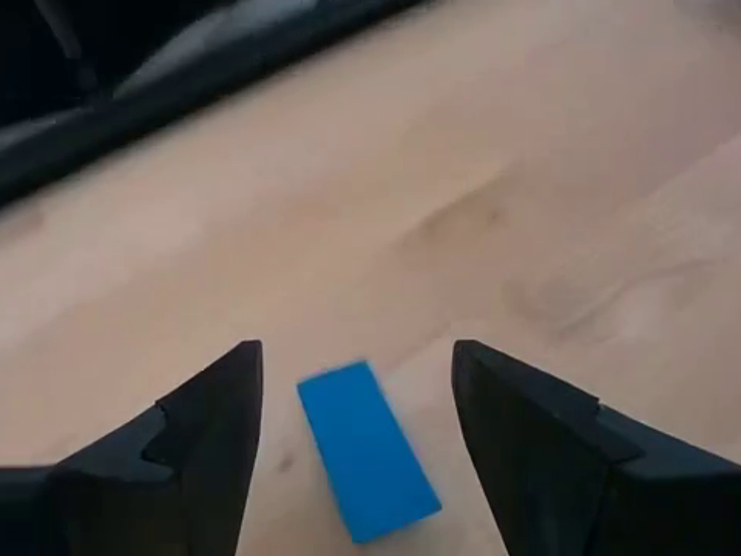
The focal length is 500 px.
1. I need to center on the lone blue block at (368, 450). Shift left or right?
right
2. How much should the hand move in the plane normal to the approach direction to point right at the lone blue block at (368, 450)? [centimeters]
right: 1.1, down: 5.9
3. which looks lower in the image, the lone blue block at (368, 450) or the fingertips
the lone blue block at (368, 450)
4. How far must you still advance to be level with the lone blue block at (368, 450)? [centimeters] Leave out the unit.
4.8
